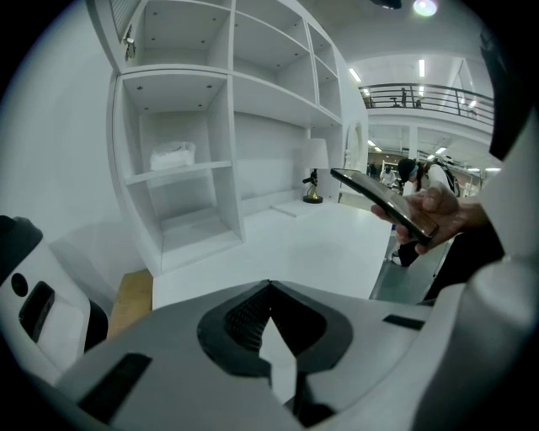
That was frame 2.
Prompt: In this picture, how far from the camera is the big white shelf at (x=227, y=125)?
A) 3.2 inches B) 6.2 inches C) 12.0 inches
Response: C

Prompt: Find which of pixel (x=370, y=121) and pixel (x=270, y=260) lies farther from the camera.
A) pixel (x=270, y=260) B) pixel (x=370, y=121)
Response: B

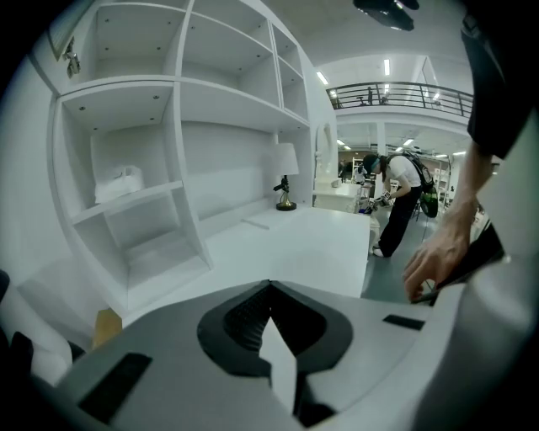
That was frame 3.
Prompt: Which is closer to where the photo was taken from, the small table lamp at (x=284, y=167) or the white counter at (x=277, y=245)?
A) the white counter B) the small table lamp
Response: A

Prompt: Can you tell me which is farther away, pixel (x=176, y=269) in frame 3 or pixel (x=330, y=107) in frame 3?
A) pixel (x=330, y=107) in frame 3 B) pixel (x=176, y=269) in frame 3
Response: A

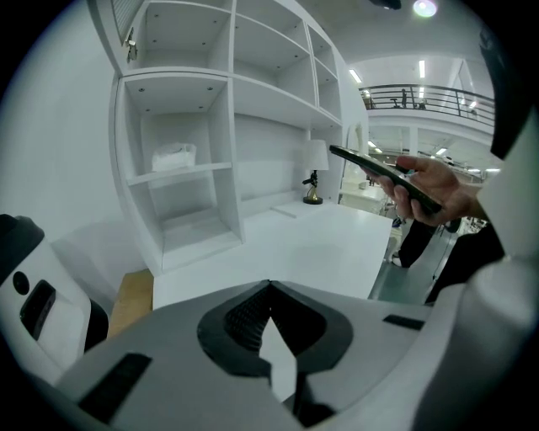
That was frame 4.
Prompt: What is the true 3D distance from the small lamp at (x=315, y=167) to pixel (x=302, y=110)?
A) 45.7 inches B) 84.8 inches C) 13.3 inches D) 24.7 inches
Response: C

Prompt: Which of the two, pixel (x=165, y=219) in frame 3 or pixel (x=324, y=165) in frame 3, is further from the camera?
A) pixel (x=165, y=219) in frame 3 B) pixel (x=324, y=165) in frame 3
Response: B

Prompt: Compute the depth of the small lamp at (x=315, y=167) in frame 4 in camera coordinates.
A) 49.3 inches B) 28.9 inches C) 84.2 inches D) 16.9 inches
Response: B

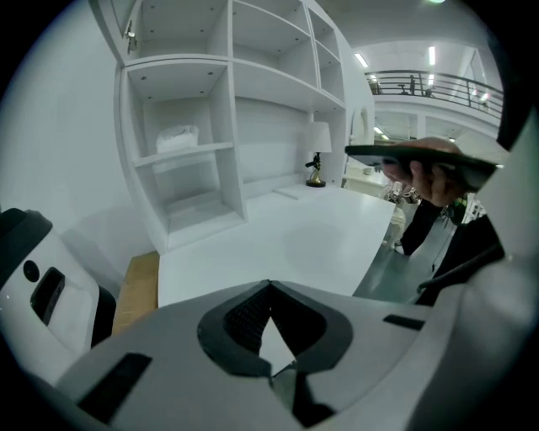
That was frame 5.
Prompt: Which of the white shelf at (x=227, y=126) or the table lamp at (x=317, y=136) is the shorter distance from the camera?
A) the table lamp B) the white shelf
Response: B

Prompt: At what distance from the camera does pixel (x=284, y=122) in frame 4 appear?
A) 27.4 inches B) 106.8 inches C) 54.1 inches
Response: A

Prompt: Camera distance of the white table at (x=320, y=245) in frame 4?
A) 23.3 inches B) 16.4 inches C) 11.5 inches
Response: B

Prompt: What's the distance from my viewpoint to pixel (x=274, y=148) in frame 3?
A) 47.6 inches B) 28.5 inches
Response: B

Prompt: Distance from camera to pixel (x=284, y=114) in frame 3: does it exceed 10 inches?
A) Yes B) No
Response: A

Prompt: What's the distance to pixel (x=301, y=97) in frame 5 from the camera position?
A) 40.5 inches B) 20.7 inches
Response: B

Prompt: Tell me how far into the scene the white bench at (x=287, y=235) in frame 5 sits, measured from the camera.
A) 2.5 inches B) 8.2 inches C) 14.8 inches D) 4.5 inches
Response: C

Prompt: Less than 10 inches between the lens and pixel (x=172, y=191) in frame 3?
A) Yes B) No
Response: B

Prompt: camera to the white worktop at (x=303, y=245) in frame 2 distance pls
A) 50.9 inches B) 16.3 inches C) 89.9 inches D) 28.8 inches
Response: B

